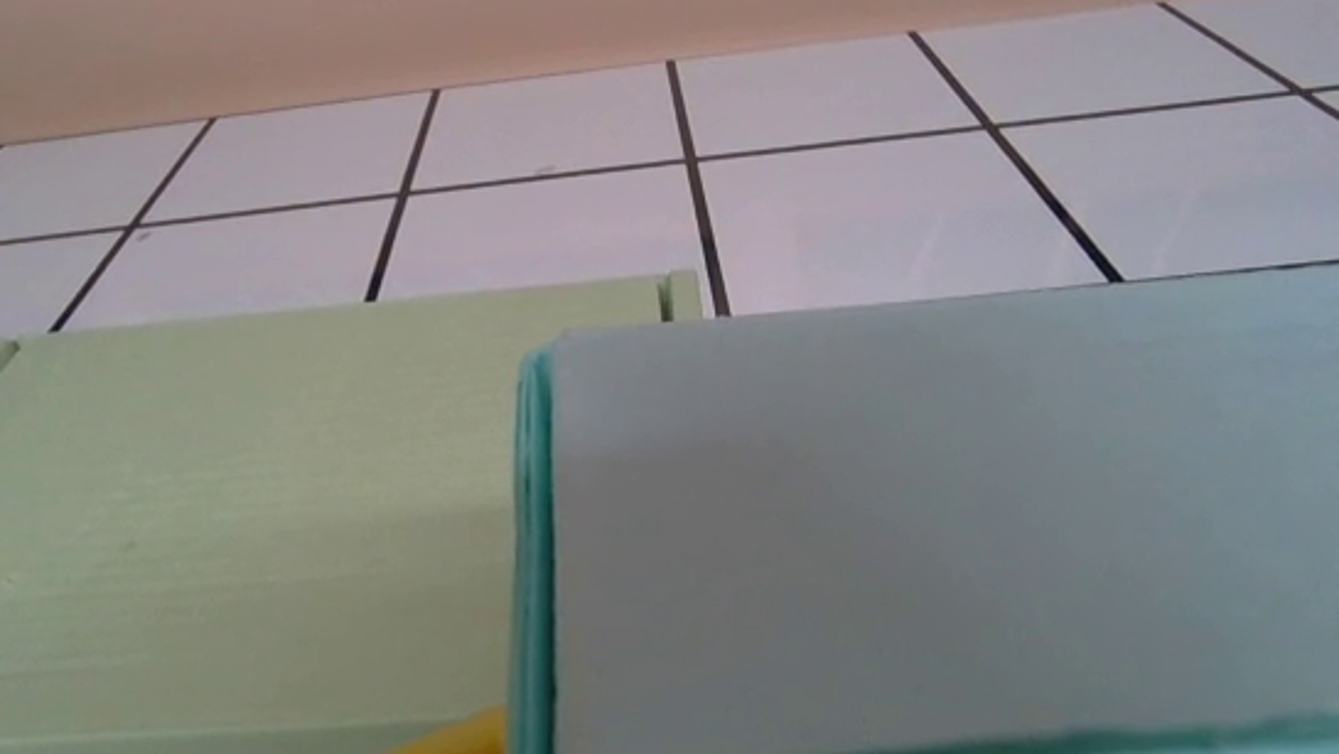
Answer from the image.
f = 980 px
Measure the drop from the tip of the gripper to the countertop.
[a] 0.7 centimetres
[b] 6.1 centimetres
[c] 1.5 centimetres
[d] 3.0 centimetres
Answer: b
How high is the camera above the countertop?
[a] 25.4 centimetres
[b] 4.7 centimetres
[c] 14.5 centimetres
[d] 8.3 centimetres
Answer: c
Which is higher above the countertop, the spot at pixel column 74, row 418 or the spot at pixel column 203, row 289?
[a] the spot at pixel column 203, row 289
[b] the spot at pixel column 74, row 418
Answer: b
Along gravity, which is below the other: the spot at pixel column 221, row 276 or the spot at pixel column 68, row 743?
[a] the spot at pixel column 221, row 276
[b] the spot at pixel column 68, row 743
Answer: a
